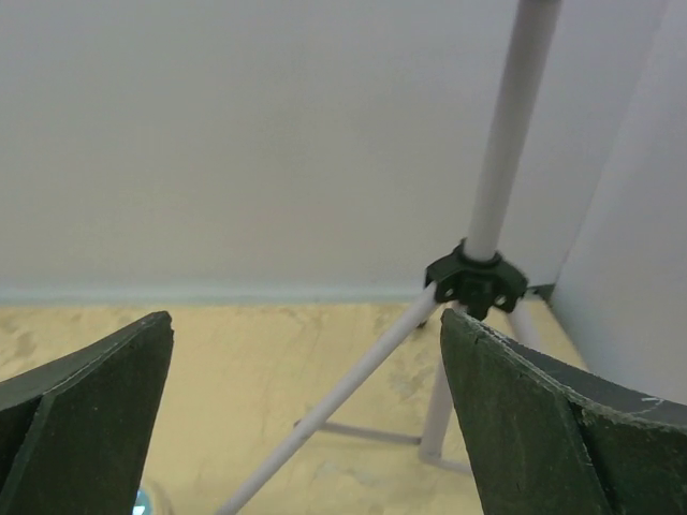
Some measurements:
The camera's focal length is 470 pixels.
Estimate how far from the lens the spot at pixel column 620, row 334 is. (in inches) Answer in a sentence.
The spot at pixel column 620, row 334 appears at a camera distance of 22.4 inches.
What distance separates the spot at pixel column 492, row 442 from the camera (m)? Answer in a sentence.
The spot at pixel column 492, row 442 appears at a camera distance of 0.106 meters.
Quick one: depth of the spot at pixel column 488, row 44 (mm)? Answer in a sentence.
From the viewpoint of this photo, the spot at pixel column 488, row 44 is 513 millimeters away.
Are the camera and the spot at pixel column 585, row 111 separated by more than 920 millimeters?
No
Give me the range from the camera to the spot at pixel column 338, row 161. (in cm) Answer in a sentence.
The distance from the camera to the spot at pixel column 338, row 161 is 57.7 centimeters.
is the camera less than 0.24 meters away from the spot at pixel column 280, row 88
No
